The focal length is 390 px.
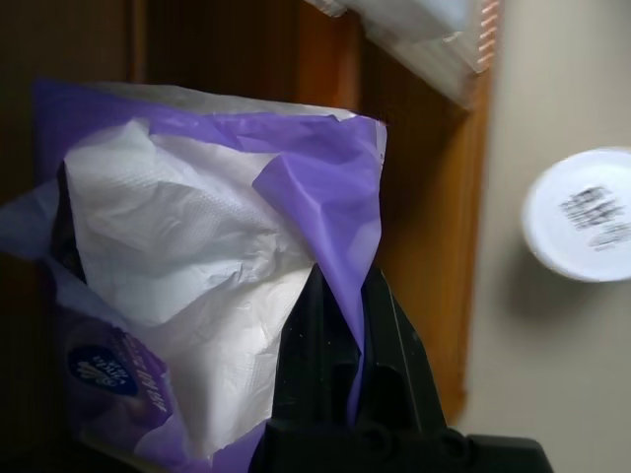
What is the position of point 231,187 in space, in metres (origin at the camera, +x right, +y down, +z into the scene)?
(-0.021, -0.013, 0.099)

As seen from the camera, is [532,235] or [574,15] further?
[574,15]

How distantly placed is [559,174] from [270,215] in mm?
105

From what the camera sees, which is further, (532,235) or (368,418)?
(532,235)

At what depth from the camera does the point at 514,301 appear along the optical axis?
227 mm

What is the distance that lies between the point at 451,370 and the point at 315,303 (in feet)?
0.595

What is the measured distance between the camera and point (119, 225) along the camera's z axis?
10.3cm

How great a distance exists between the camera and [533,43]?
8.42 inches

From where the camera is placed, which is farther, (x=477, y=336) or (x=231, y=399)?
(x=477, y=336)

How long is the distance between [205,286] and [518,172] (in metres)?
0.194

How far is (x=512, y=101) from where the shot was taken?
222 millimetres

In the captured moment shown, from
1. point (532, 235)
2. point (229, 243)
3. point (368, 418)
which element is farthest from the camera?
point (532, 235)

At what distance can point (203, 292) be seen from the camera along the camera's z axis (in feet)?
0.347

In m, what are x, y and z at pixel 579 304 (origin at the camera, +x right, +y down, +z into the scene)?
(0.142, 0.036, 0.207)

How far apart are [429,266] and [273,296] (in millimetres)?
151

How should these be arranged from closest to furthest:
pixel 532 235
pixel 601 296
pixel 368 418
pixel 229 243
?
1. pixel 368 418
2. pixel 229 243
3. pixel 532 235
4. pixel 601 296

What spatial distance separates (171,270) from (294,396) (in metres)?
0.058

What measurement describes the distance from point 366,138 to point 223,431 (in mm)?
88

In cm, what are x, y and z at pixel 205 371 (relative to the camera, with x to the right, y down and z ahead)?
(-3.1, 3.8, 11.0)

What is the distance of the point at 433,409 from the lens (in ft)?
0.212

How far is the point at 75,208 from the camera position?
0.104 metres

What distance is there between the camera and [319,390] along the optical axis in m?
0.065

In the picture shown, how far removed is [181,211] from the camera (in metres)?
0.099
